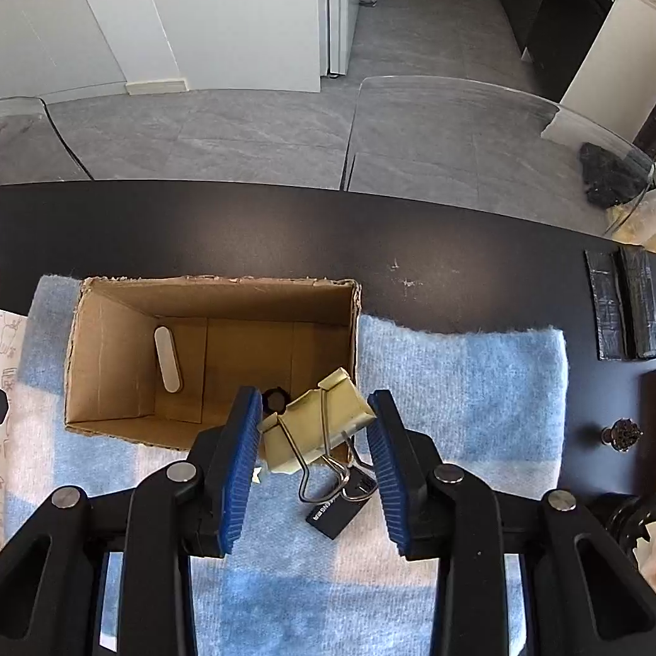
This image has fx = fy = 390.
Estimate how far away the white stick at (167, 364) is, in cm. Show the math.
Real size ≈ 6.4 cm
Endpoints: (161, 325), (173, 393)
Apparent size = √((173 - 161)² + (393 - 325)²) = 69 px
Depth = focal length × real size / apparent size = 390 × 6.4 / 69 = 36.2 cm
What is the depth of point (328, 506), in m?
0.307
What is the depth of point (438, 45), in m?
1.548
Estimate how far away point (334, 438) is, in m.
0.102
